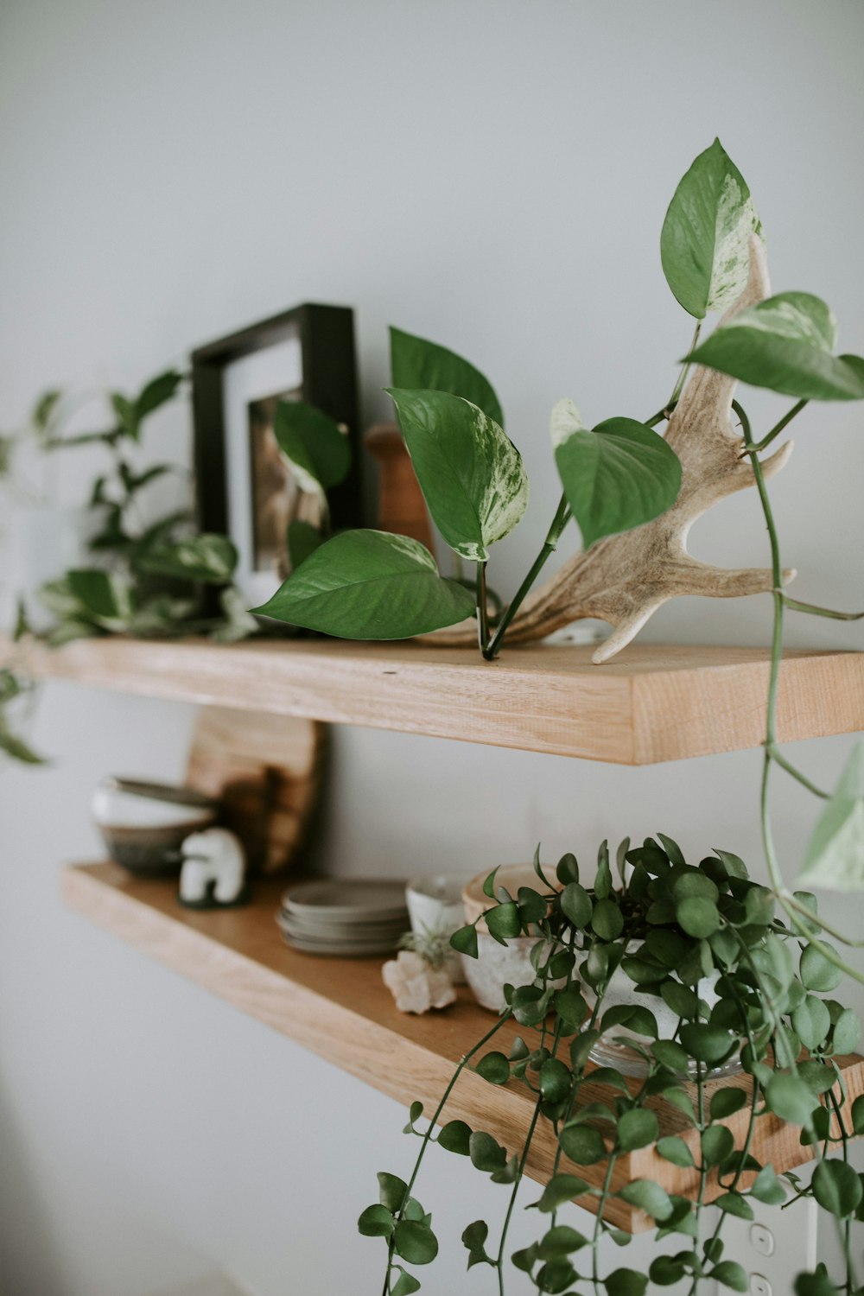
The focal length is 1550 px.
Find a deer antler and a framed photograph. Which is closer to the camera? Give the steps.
Deer antler: at (661, 542), depth ≈ 107.6 cm
Framed photograph: at (249, 437), depth ≈ 159.8 cm
Compare the depths: 107.6 < 159.8
Closer: deer antler
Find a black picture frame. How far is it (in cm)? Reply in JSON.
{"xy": [311, 388], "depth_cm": 143.7}
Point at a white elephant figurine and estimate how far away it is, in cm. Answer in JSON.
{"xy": [212, 870], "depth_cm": 159.3}
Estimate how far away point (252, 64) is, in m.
1.706
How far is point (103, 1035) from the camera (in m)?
2.118
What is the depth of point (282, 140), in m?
1.646
